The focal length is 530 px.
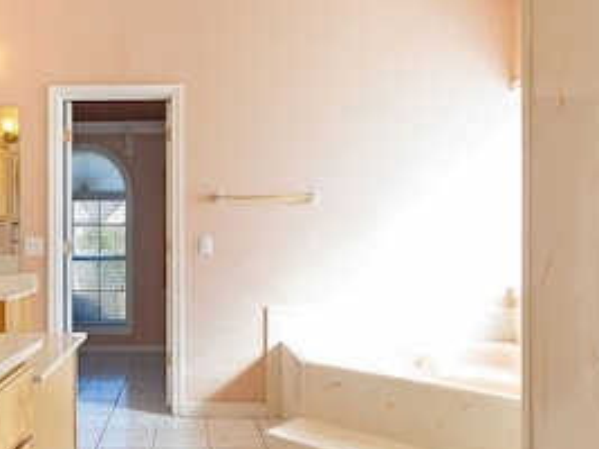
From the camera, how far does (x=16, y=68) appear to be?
2.82 m

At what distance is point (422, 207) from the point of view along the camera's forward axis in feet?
11.1

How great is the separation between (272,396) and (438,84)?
6.88 feet

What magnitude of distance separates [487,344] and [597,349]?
2072 mm

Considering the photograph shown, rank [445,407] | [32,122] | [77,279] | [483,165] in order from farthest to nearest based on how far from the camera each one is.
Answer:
1. [77,279]
2. [483,165]
3. [32,122]
4. [445,407]

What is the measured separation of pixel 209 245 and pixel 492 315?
5.56 feet

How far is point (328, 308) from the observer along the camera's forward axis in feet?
10.6

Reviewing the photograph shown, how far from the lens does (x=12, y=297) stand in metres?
2.51

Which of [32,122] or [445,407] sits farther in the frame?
[32,122]

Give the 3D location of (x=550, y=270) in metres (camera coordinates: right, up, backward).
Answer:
(0.58, -0.11, -1.47)

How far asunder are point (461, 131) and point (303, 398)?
1.83m

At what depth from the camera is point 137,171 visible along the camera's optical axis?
532 centimetres

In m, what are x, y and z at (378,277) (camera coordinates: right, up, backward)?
(0.41, -0.32, -3.33)

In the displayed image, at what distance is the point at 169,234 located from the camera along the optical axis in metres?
3.08

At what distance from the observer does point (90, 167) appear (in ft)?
17.2

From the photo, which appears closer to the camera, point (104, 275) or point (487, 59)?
point (487, 59)

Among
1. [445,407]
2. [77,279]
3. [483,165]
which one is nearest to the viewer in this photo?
[445,407]

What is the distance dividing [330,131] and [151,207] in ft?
8.89

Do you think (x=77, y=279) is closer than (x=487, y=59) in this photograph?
No

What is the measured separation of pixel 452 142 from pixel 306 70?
96 cm

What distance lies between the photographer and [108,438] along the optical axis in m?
2.68

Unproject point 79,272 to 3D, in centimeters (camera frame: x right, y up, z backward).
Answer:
(-239, -52, -524)

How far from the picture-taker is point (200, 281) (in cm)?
310
